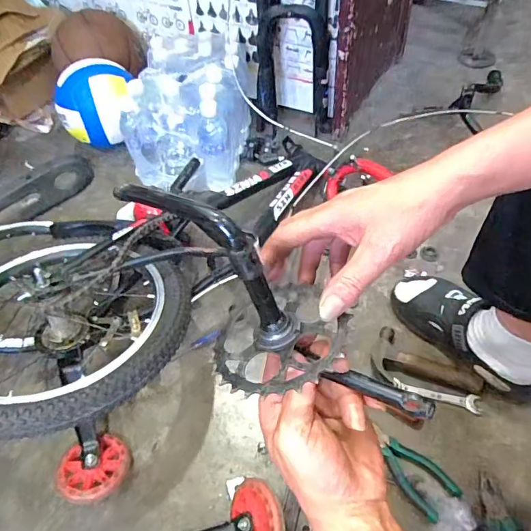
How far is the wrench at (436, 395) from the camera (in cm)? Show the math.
Edge pixels: (392, 379), (480, 409)
Actual size across the line of sight ≈ 14.7 cm
Size in pixels = √((480 − 392)² + (409 − 379)²) = 93 px
Focal length ≈ 440 px
Depth = focal length × actual size / size in pixels = 440 × 14.7 / 93 = 69.5 cm
